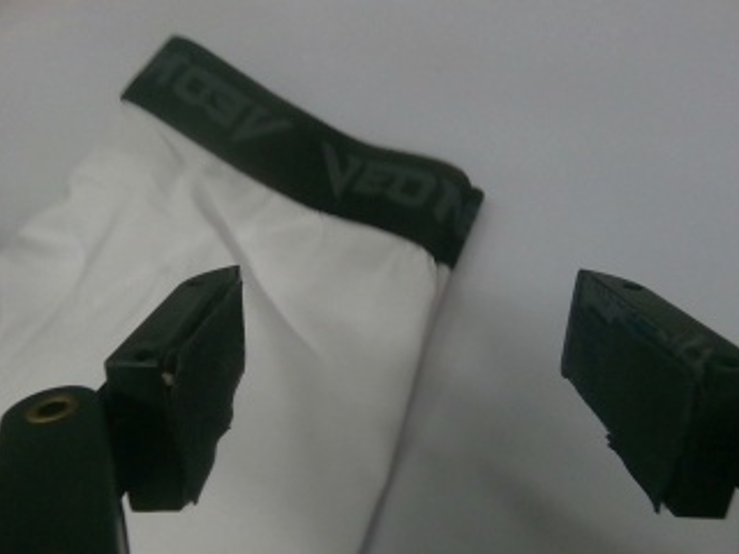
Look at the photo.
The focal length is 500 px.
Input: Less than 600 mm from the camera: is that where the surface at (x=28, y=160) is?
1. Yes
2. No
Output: 1
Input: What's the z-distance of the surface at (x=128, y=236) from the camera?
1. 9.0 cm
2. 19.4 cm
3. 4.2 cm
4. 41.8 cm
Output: 2
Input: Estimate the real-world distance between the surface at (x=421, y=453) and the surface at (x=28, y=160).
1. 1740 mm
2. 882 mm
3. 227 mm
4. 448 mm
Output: 3
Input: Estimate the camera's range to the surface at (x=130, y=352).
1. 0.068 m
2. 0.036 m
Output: 1
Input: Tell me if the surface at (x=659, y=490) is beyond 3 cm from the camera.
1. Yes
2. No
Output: 1
